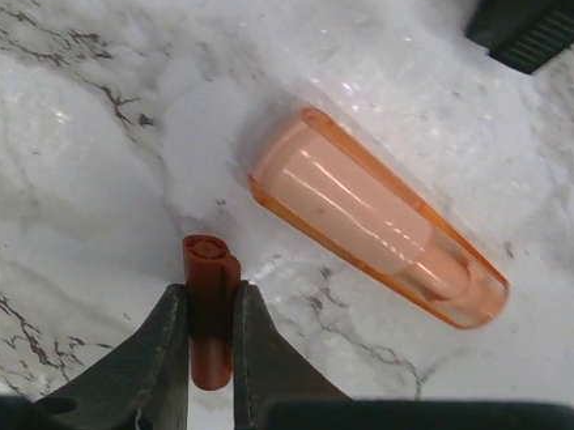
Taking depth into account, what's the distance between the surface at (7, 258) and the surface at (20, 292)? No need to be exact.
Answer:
1 cm
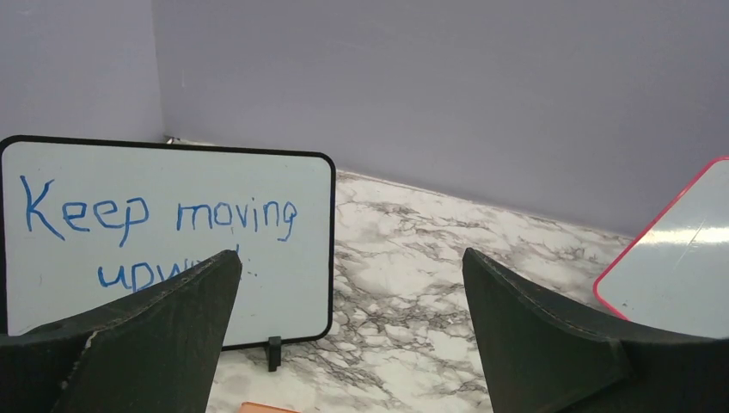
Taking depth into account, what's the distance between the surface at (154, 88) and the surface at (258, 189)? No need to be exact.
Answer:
40 cm
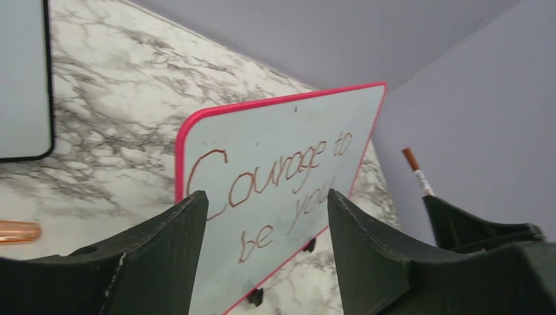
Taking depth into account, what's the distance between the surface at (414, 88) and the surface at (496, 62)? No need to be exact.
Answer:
22 cm
